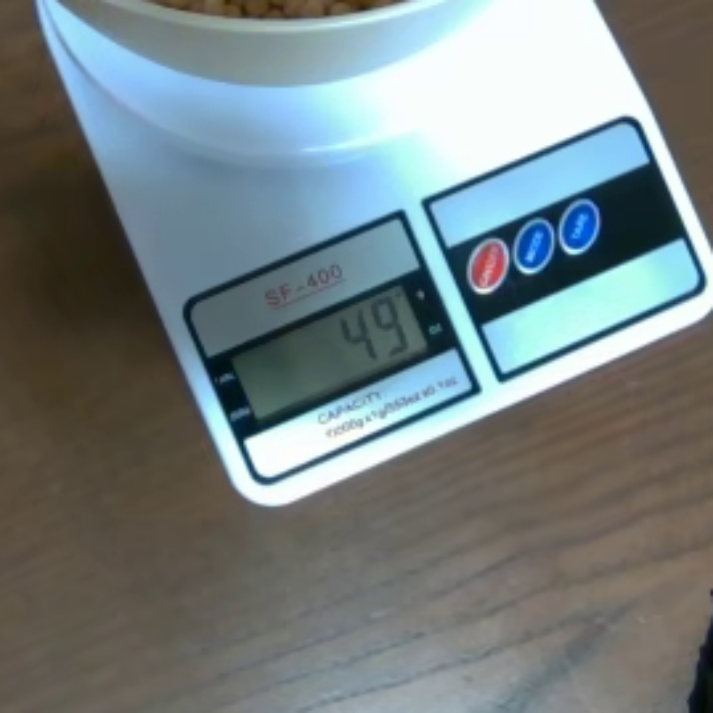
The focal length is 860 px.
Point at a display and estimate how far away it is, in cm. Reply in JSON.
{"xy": [367, 337], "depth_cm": 24.1}
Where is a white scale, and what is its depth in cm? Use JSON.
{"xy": [420, 242], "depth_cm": 24.3}
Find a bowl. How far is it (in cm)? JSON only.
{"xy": [261, 41], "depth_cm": 16.8}
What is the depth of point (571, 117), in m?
0.247
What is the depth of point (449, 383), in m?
0.242
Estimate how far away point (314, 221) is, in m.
0.242
